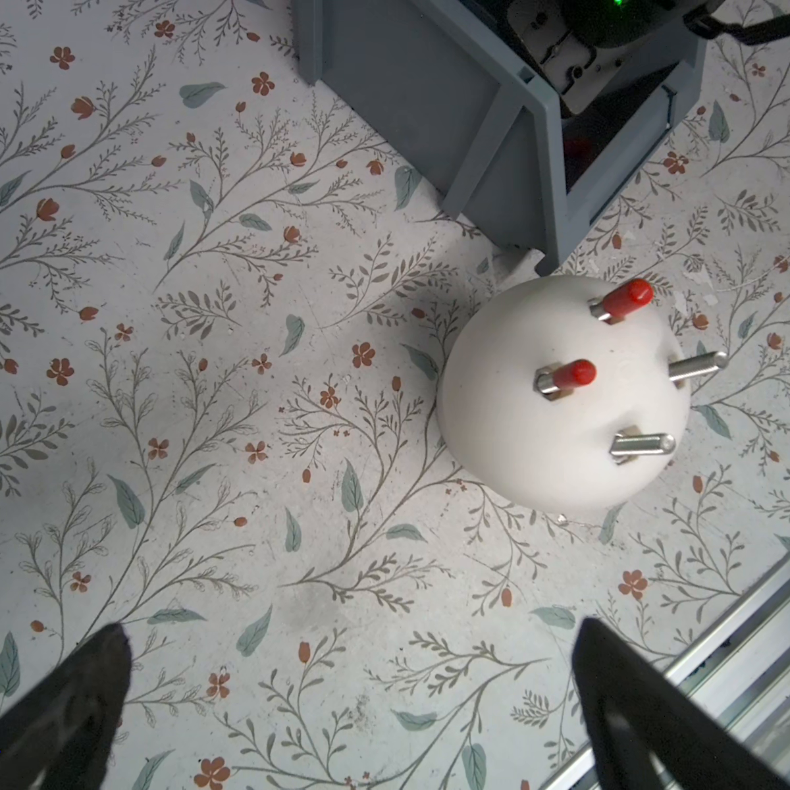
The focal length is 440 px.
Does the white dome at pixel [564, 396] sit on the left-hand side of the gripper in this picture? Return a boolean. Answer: false
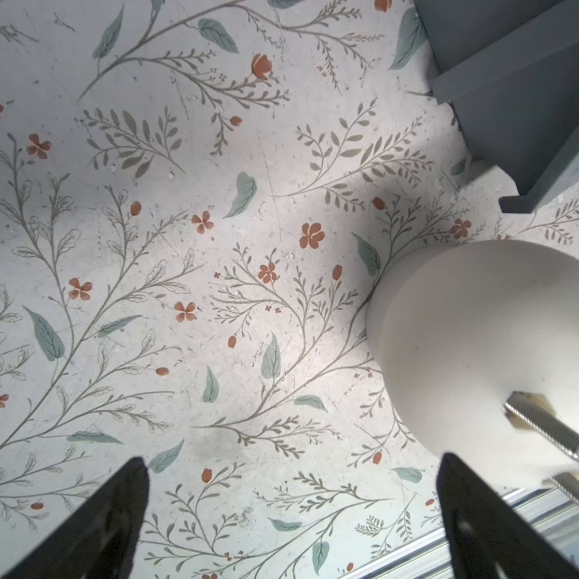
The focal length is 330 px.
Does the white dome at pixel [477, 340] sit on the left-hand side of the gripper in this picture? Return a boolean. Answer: false
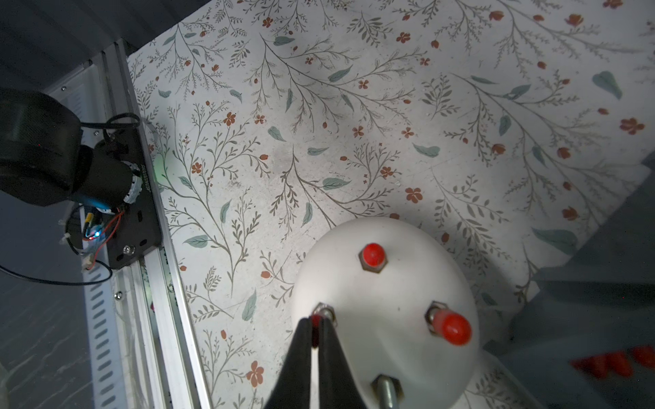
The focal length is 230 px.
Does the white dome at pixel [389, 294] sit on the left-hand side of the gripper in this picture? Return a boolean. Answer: false
